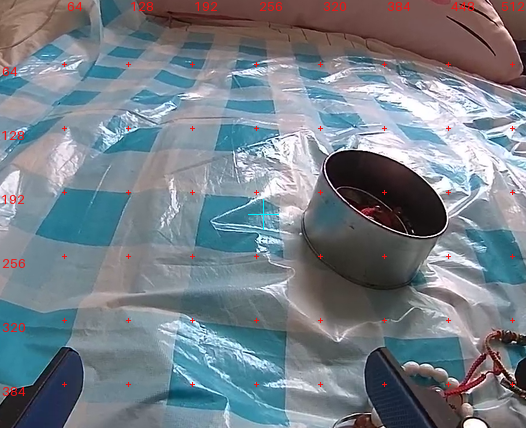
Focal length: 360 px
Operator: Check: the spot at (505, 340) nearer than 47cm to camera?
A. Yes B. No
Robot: A
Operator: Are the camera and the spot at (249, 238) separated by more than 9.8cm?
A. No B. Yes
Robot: B
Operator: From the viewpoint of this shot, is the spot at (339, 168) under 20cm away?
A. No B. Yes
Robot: A
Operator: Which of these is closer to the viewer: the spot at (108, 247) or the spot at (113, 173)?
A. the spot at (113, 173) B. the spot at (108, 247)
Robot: B
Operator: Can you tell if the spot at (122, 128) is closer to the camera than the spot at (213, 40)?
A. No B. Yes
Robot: B
